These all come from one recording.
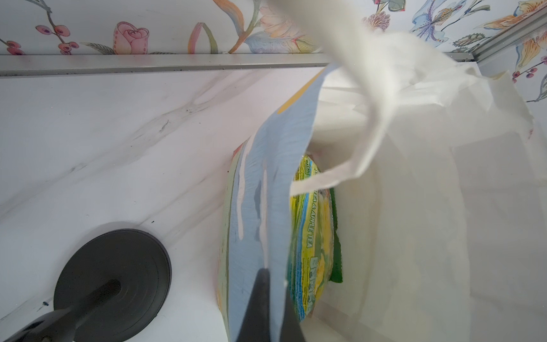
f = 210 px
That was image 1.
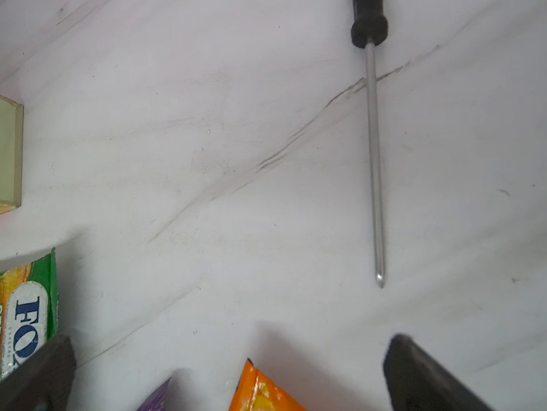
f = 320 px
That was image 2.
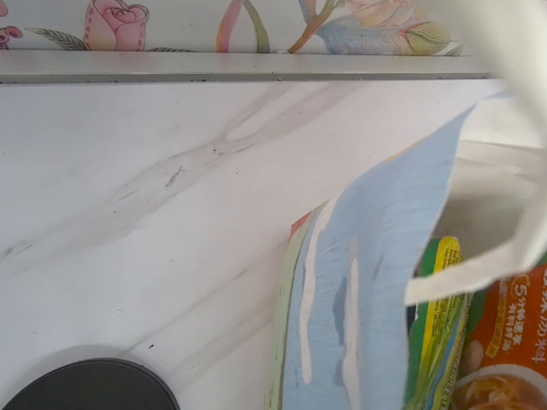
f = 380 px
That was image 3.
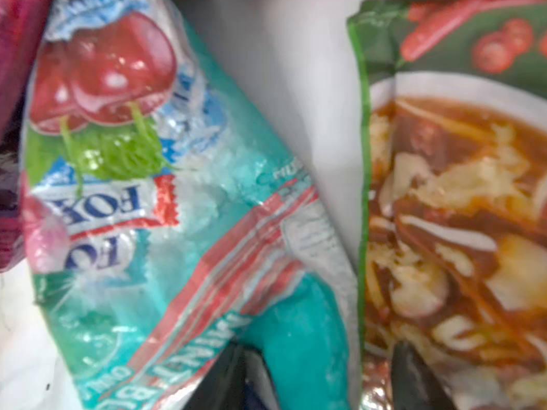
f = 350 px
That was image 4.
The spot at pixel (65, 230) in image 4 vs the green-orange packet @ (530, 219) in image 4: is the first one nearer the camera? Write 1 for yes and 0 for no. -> 0
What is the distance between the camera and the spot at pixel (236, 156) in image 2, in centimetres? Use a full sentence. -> Seen from the camera, the spot at pixel (236, 156) in image 2 lies at a depth of 24.2 cm.
